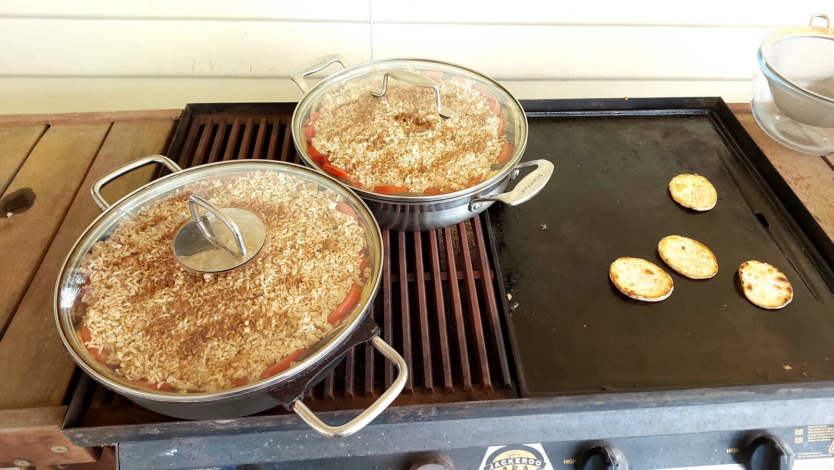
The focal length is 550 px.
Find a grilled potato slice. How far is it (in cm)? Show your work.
Position in the image: (640, 279)
Edge pixels: (610, 267), (671, 291)
Size in pixels = √((671 − 610)² + (291 − 267)²) = 66 px
Physical size ≈ 7.2 cm
Depth = focal length × physical size / size in pixels = 550 × 7.2 / 66 = 60.0 cm
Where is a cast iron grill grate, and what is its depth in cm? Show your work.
Position in the image: (404, 307)
Edge pixels: (170, 154), (517, 394)
Size in pixels = √((517 − 170)² + (394 − 154)²) = 422 px
Physical size ≈ 44.0 cm
Depth = focal length × physical size / size in pixels = 550 × 44.0 / 422 = 57.3 cm
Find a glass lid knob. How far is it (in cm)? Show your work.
Position in the image: (218, 237)
Edge pixels: (173, 243), (265, 230)
Size in pixels = √((265 − 173)² + (243 − 230)²) = 93 px
Physical size ≈ 8.5 cm
Depth = focal length × physical size / size in pixels = 550 × 8.5 / 93 = 50.3 cm
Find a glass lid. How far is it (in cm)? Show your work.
Position in the image: (219, 280)
Edge pixels: (61, 325), (379, 233)
Size in pixels = √((379 − 61)² + (325 − 233)²) = 331 px
Physical size ≈ 29.6 cm
Depth = focal length × physical size / size in pixels = 550 × 29.6 / 331 = 49.2 cm
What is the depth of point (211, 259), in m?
0.488
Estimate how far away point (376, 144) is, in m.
0.624
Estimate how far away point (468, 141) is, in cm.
64.1
